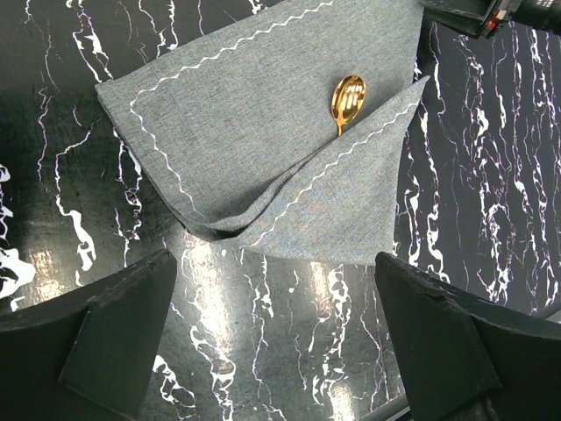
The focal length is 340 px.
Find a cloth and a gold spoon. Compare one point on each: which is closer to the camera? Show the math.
Cloth: at (224, 120), depth ~ 33.7 cm
Gold spoon: at (349, 92), depth ~ 38.1 cm
Compare the depths: 33.7 < 38.1
Closer to the camera: cloth
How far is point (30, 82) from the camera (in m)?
0.271
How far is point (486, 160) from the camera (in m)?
0.524
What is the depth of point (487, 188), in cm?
52.9
